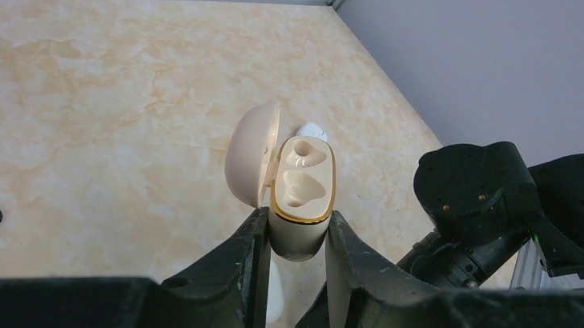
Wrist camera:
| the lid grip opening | 1.6 centimetres |
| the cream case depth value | 12.4 centimetres |
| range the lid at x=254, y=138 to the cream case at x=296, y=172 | 1.9 centimetres |
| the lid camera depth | 12.0 centimetres |
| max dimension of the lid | 3.6 centimetres |
